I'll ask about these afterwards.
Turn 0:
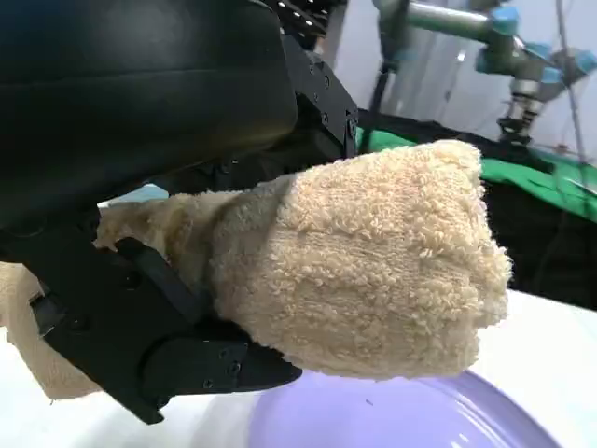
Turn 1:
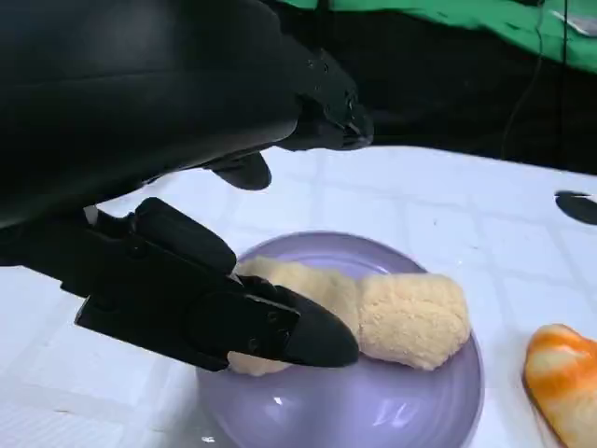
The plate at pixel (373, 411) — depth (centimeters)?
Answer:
23.1 centimetres
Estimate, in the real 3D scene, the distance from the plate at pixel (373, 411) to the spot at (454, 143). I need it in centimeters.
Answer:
69.0 centimetres
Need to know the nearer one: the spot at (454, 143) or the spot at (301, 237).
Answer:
The spot at (301, 237)
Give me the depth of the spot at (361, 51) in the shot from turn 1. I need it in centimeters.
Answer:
72.4 centimetres
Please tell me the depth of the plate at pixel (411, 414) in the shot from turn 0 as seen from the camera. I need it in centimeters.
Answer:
24.9 centimetres
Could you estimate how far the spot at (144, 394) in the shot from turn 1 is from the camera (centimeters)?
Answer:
23.1 centimetres
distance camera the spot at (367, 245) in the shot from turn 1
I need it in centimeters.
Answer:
29.8 centimetres
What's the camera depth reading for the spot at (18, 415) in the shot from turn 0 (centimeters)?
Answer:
21.2 centimetres
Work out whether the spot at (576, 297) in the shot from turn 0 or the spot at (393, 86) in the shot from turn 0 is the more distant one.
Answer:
The spot at (393, 86) in the shot from turn 0
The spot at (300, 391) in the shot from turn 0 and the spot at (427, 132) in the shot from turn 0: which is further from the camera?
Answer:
The spot at (427, 132) in the shot from turn 0
